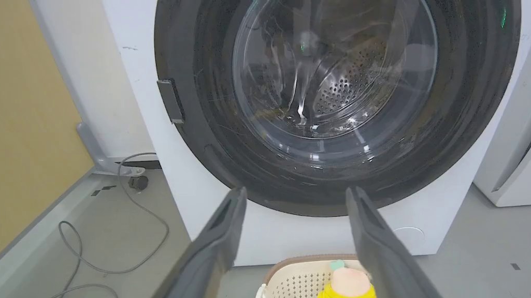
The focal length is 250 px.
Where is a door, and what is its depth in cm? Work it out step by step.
Location: (205, 129)
Endpoints: (167, 108), (494, 108)
Size in pixels = 494 - 167 = 327 px
Physical size ≈ 47.4 cm
Depth = focal length × physical size / size in pixels = 250 × 47.4 / 327 = 36.2 cm
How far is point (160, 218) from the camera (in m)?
0.835
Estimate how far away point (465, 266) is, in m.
0.654
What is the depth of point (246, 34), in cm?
35.3
